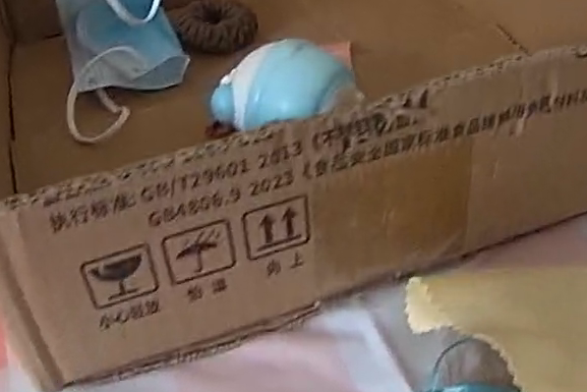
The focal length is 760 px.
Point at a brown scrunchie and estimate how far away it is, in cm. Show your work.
Location: (207, 25)
Endpoints: (175, 30), (258, 23)
Apparent size = √((258 - 175)² + (30 - 23)²) = 83 px
Real size ≈ 4.1 cm
Depth = focal length × real size / apparent size = 760 × 4.1 / 83 = 37.5 cm
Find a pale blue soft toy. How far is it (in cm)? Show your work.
Location: (286, 80)
Endpoints: (213, 95), (348, 68)
Apparent size = √((348 - 213)² + (95 - 68)²) = 138 px
Real size ≈ 5.2 cm
Depth = focal length × real size / apparent size = 760 × 5.2 / 138 = 28.6 cm
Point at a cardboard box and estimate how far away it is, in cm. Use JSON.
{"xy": [518, 85], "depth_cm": 22.5}
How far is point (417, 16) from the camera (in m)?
0.391
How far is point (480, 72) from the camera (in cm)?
21.7
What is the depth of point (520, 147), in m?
0.242
